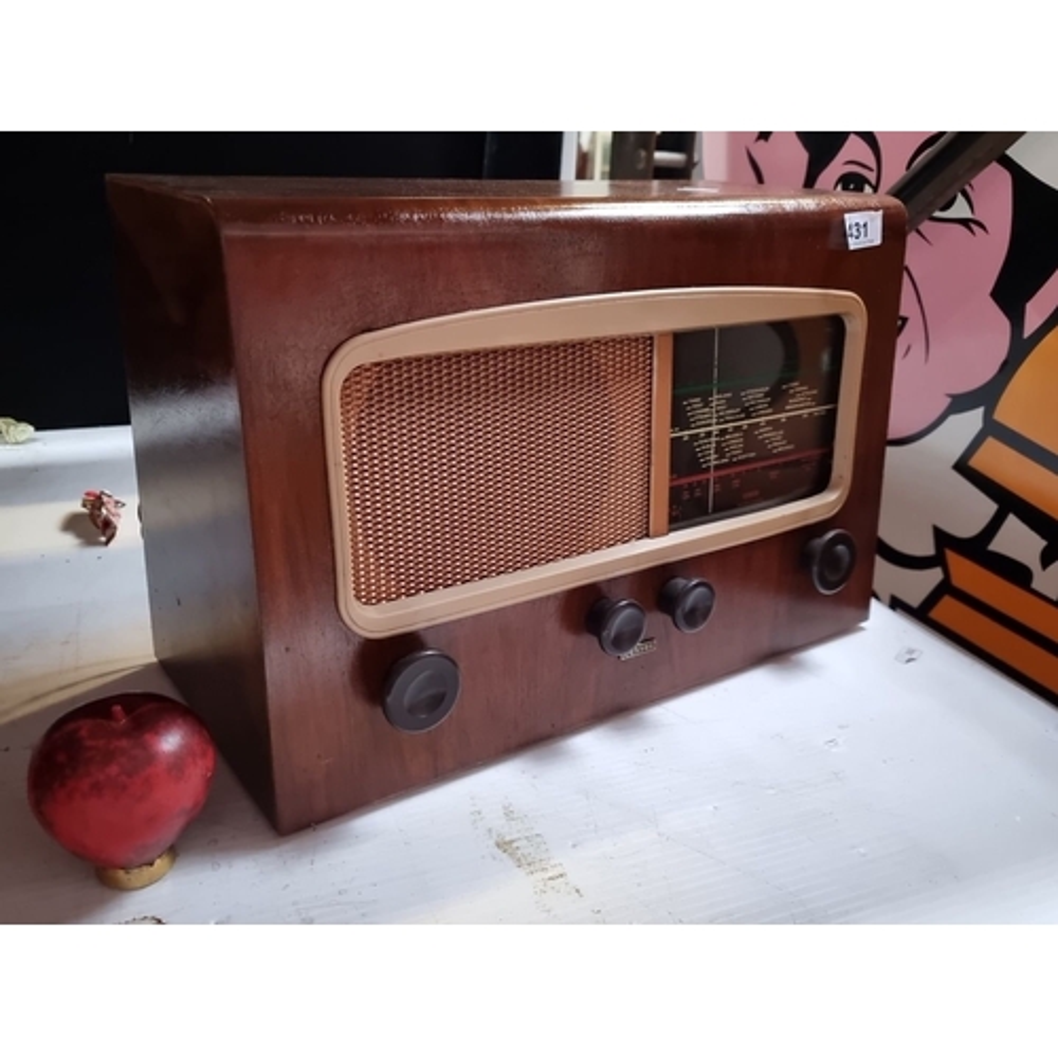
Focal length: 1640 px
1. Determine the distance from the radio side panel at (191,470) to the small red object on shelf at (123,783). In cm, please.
Looks like 18.9 centimetres.
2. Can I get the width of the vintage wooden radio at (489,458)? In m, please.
Maybe 0.438 metres.
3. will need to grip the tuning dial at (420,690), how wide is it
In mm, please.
41 millimetres or so.
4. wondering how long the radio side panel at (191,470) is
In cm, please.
Somewhere around 36.1 centimetres.
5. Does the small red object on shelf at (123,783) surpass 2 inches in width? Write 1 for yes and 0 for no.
1
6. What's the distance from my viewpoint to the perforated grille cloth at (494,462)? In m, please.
Depth: 0.949 metres.
